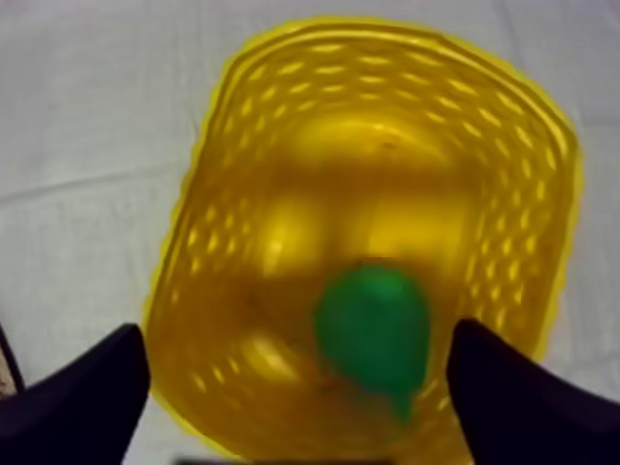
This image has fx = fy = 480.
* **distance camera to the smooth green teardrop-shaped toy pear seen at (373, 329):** 24.5 cm
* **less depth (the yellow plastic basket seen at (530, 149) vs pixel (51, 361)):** The yellow plastic basket seen at (530, 149)
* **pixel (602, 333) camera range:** 28.9 cm
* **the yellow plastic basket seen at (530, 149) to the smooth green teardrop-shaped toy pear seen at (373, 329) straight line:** 12.8 cm
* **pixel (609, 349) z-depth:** 28.7 cm
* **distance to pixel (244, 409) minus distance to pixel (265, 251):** -7.2 cm
